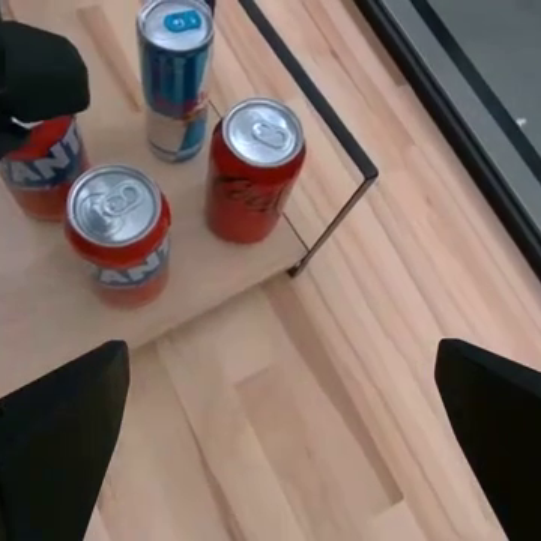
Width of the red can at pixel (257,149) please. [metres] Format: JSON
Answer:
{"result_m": 0.060}
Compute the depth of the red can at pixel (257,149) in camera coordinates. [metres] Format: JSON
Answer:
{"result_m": 0.317}
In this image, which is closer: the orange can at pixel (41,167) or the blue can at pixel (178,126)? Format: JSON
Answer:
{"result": "orange can"}
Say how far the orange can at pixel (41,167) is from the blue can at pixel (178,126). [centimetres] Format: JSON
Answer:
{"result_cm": 11.5}
